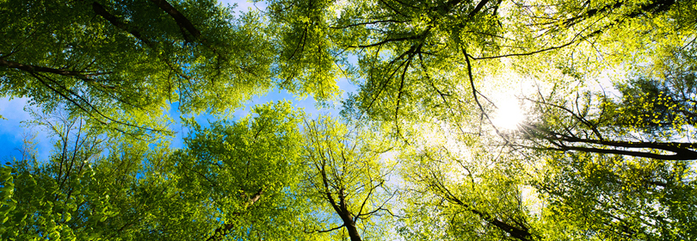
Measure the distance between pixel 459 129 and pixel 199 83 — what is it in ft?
39.0

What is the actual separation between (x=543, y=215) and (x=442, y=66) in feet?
27.3

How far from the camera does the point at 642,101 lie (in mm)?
9406

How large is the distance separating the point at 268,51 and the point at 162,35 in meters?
4.10

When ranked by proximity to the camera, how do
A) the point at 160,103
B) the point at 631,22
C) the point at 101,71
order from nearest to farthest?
the point at 631,22, the point at 101,71, the point at 160,103

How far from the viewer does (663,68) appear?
36.9 feet

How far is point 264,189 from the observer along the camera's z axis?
9.37 meters

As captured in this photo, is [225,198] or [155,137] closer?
[225,198]

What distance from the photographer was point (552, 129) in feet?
32.6

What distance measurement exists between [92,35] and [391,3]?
11.2 meters

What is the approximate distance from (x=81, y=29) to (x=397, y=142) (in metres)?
13.3

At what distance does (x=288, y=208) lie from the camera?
9.09 m

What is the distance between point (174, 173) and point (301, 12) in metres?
9.09

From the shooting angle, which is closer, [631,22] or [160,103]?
[631,22]

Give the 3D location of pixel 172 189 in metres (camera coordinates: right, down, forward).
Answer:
(-7.82, 3.08, 11.00)

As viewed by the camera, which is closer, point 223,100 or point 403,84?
point 403,84

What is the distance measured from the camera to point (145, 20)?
9.19m

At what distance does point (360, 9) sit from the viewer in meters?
8.86

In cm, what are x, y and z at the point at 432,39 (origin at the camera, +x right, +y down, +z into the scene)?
(255, -247, 752)

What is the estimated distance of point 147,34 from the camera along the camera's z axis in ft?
31.0

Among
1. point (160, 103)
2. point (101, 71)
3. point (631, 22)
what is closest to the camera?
point (631, 22)

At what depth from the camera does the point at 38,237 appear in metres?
4.80

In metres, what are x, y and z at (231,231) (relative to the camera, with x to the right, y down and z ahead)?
(-4.03, 3.85, 8.55)
